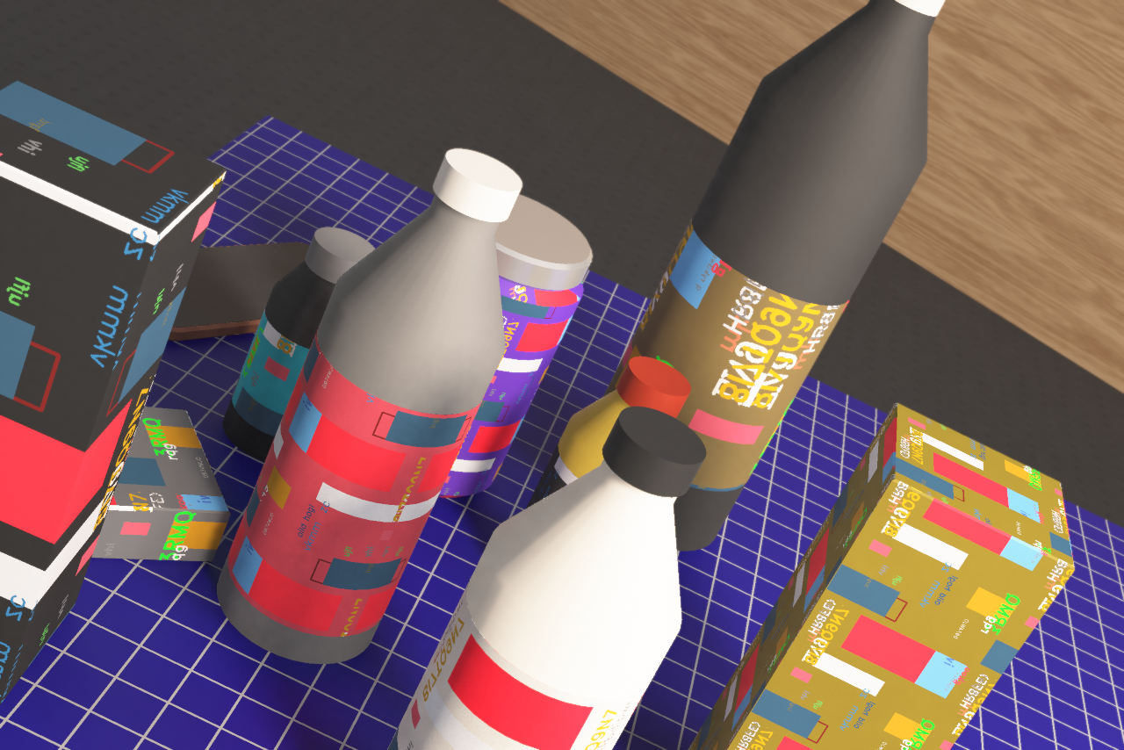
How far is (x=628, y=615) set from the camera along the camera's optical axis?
513mm

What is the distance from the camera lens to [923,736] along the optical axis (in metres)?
0.614

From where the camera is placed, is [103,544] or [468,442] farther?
[468,442]

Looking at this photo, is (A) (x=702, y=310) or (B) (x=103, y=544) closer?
(B) (x=103, y=544)

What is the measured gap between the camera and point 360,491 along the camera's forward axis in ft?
2.050

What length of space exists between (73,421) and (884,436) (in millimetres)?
296

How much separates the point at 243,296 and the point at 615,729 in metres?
0.419

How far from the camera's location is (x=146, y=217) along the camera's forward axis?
19.67 inches

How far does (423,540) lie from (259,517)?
0.135m

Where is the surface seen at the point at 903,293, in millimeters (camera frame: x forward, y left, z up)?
(3255, -674, 160)

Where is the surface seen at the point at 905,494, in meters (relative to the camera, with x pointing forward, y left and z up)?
(0.577, -0.120, -0.042)

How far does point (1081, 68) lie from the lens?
3.204 m

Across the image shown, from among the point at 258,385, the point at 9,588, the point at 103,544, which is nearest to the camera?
the point at 9,588

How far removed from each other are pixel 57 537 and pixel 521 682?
163mm

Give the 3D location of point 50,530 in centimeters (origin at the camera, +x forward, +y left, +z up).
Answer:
(54.5, 16.9, -5.1)

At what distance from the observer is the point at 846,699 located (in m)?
0.614

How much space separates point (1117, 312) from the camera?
10.709 feet

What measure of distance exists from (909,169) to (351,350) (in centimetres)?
30.0

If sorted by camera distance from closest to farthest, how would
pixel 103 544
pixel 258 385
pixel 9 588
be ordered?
pixel 9 588 < pixel 103 544 < pixel 258 385

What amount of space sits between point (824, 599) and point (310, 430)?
201 millimetres

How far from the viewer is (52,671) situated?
23.78 inches

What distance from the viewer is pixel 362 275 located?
0.610 m

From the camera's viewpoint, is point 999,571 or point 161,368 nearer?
point 999,571
